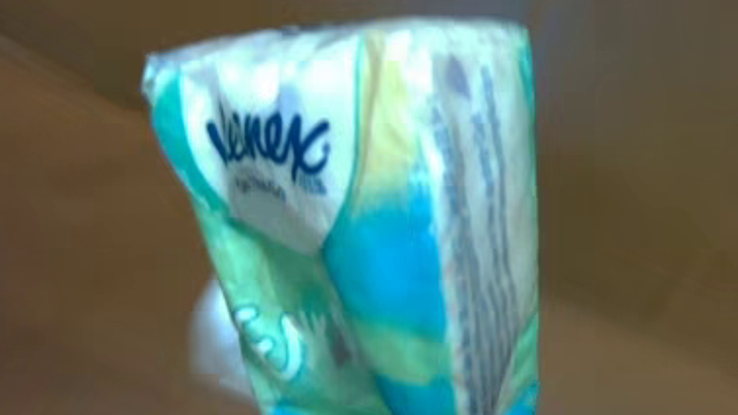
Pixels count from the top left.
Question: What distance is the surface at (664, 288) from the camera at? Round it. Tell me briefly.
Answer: Roughly 15 in from the viewpoint.

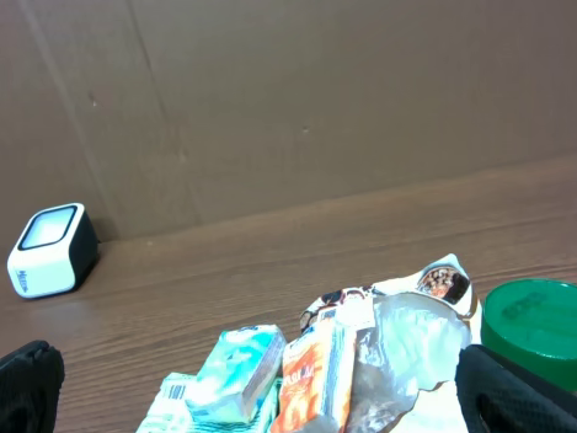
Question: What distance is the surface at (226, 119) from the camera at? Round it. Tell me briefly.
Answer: Roughly 23 in from the viewpoint.

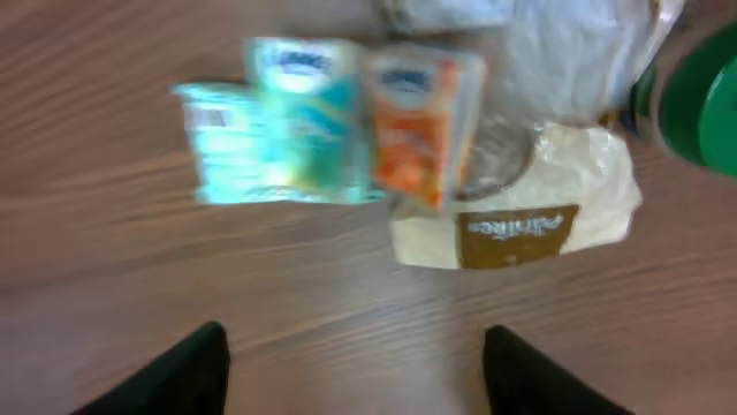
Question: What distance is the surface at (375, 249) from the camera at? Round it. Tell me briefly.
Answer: Roughly 11 in from the viewpoint.

